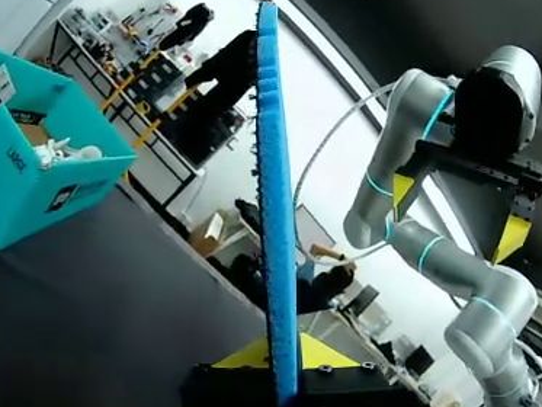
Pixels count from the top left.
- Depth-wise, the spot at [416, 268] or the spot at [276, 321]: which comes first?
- the spot at [276, 321]
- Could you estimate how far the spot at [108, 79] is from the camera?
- 244.8 centimeters
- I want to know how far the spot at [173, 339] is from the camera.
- 52.3 centimeters
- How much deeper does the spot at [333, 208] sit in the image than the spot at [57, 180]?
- 314.3 centimeters
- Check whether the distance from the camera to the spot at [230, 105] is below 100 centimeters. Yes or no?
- no
